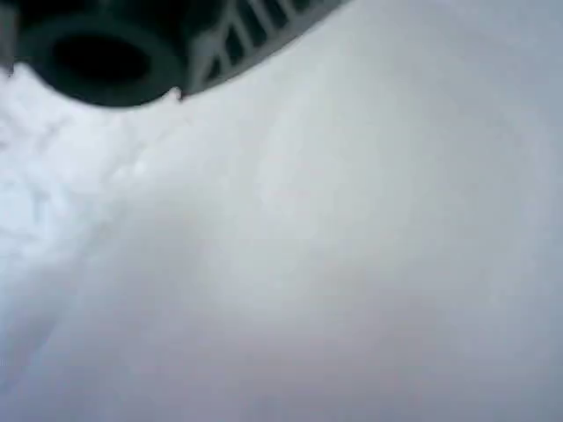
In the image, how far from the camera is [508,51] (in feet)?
0.511

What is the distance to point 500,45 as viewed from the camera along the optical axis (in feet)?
0.508

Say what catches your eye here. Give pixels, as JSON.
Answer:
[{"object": "held sleeve", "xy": [98, 57]}]

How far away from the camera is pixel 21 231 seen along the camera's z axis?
18.3cm
